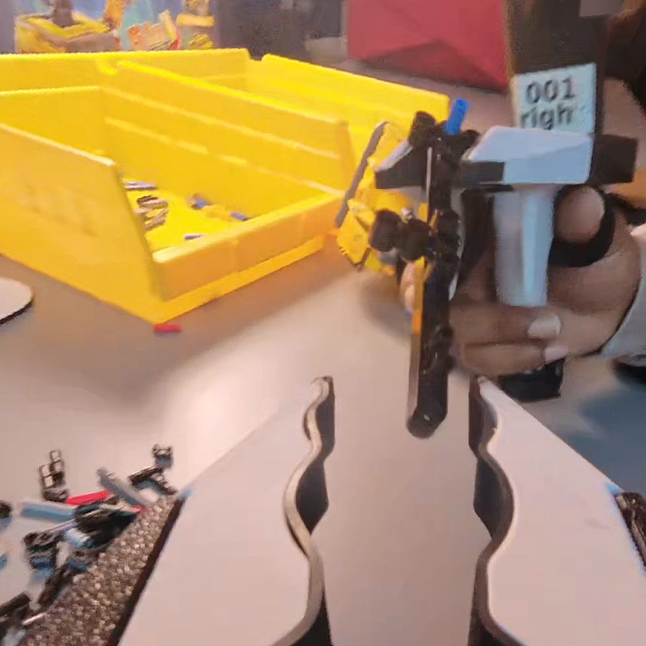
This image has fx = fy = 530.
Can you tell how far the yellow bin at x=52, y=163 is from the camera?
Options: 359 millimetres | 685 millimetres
359 millimetres
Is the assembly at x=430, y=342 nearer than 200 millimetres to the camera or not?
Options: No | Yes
Yes
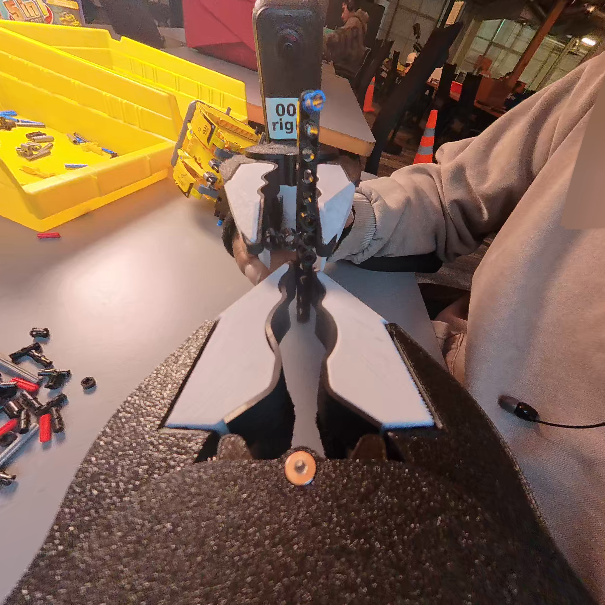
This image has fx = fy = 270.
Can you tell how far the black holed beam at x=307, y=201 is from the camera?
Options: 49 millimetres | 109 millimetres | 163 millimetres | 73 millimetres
109 millimetres
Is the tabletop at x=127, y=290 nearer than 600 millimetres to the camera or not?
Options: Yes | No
Yes
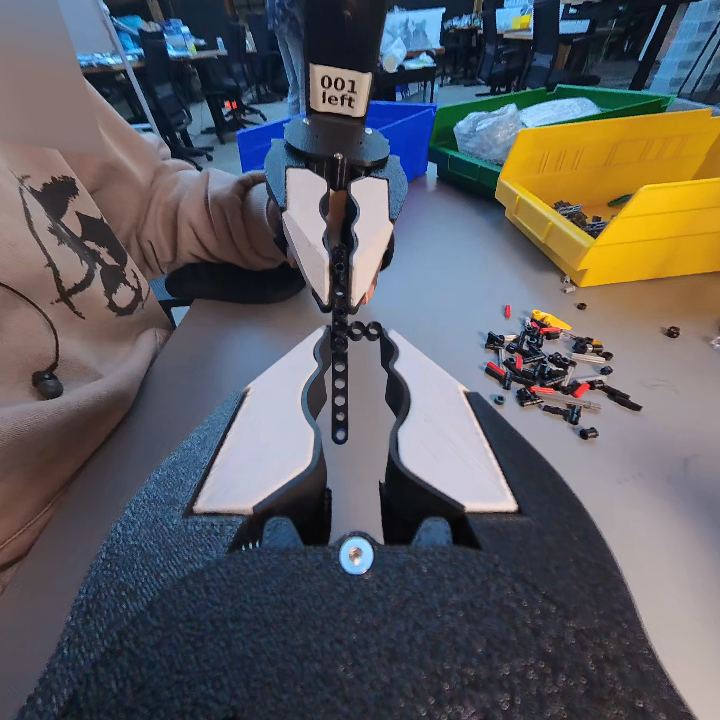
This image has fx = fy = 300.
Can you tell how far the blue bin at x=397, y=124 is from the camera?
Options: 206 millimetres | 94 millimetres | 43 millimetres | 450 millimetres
450 millimetres
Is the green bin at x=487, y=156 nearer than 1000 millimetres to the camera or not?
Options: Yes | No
Yes
